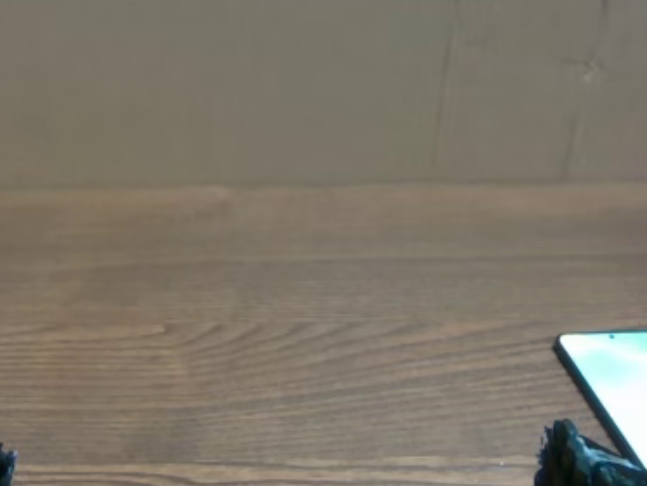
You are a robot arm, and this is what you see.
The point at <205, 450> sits 30.1 cm from the camera.
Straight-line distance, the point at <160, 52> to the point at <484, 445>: 46.0 cm.
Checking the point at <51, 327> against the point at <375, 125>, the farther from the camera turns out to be the point at <375, 125>.
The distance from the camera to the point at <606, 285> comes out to 46.0 cm.
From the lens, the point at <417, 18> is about 56.0 cm away.
